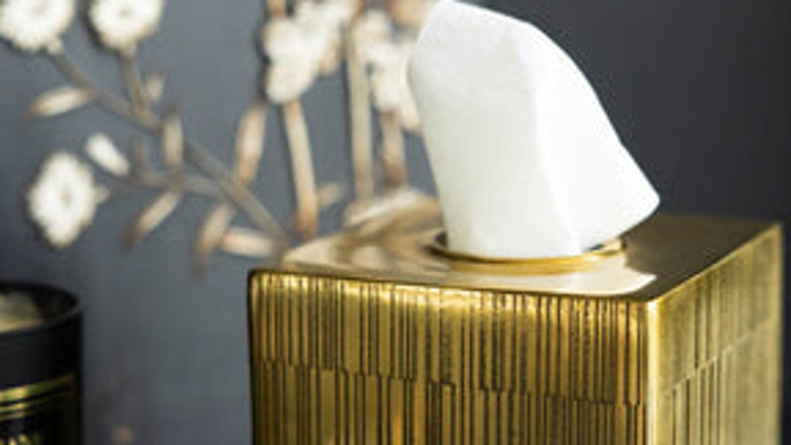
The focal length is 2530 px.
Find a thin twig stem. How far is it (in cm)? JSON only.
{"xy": [190, 149], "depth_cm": 94.7}
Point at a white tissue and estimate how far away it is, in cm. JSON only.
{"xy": [517, 141], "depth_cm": 75.6}
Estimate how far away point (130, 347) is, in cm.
94.3
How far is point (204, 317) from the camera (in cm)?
96.1
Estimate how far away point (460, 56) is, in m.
0.761
